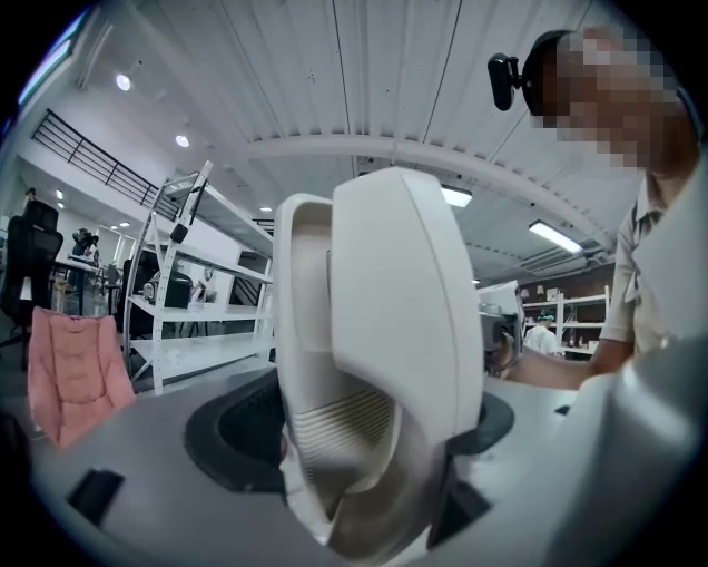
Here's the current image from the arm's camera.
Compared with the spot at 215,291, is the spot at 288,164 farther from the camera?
no
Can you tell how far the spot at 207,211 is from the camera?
1.15 m
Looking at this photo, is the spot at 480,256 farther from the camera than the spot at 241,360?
yes
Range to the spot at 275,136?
1.39 m
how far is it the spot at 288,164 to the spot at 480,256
4.20 m
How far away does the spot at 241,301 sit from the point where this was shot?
5.37 m
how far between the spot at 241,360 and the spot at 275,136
3.04 m
